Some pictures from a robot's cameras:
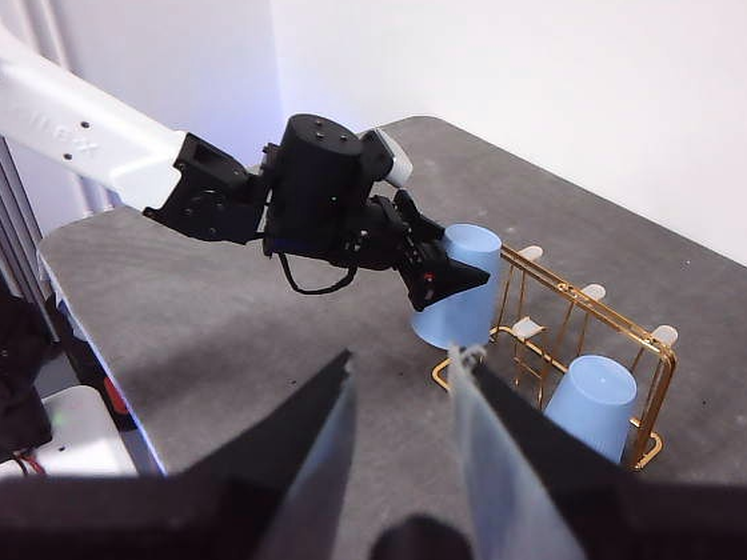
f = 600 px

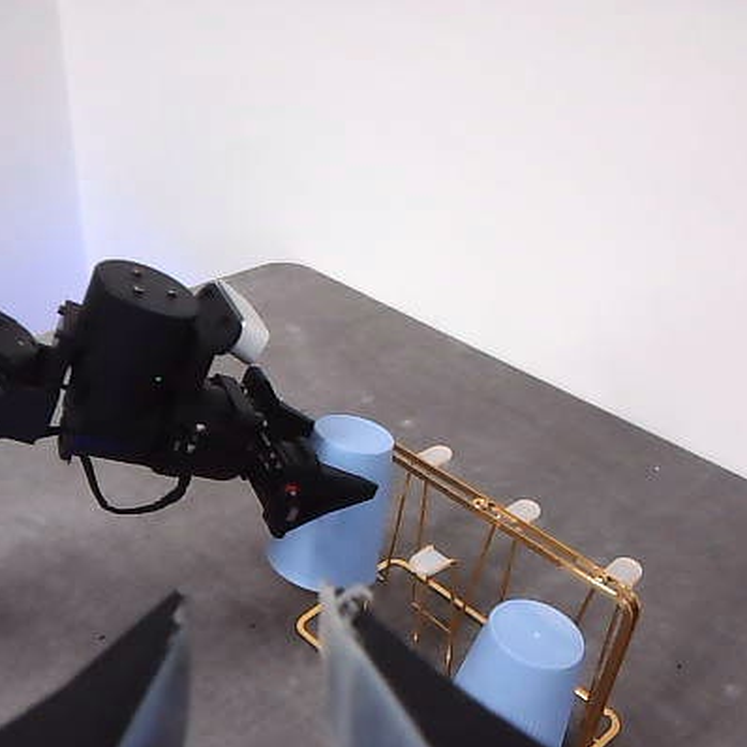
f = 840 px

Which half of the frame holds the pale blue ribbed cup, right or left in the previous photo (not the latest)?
right

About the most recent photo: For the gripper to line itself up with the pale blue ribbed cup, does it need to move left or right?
right

